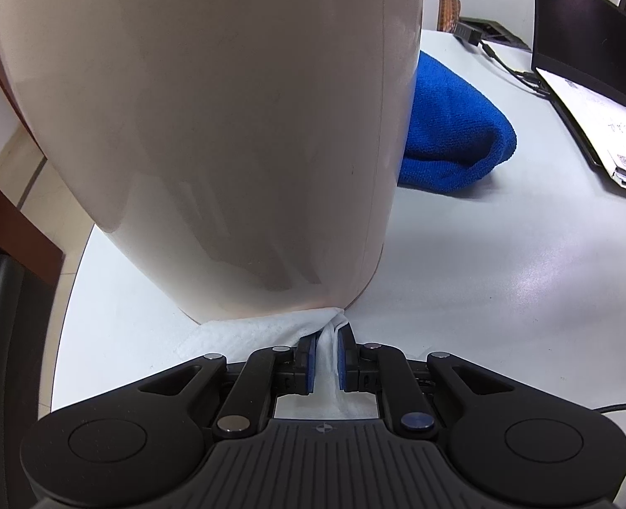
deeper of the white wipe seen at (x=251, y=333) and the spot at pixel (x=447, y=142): The spot at pixel (x=447, y=142)
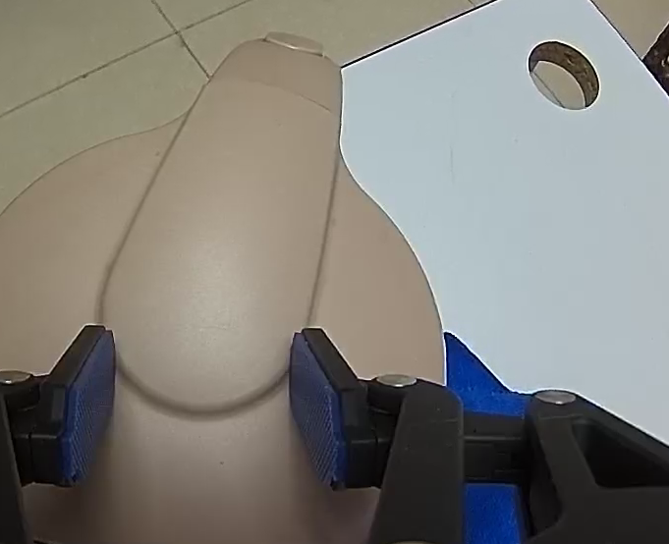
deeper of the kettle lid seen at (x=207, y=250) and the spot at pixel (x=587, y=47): The spot at pixel (x=587, y=47)
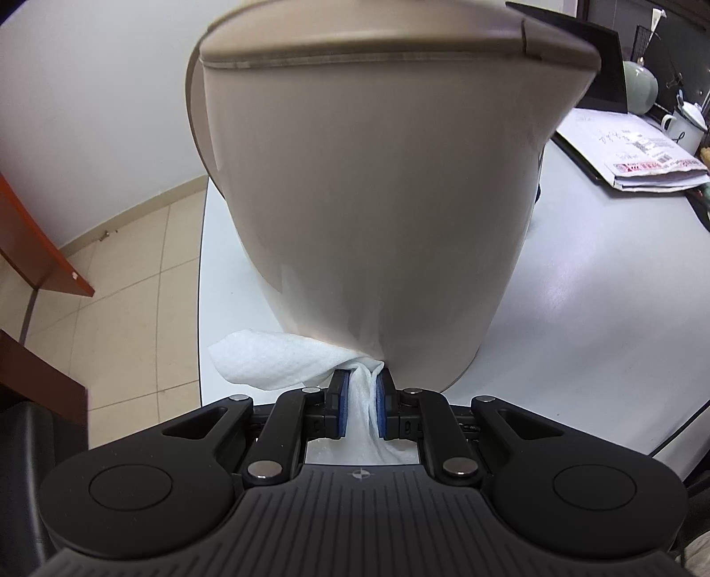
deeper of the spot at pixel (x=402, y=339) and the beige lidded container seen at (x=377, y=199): The spot at pixel (x=402, y=339)
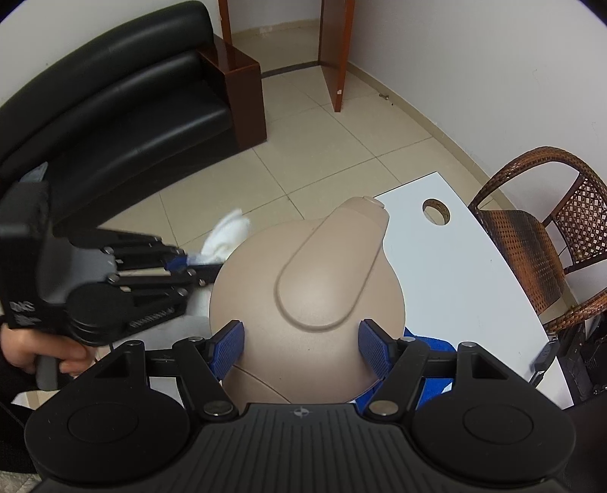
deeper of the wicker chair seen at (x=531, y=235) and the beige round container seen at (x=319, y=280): The wicker chair
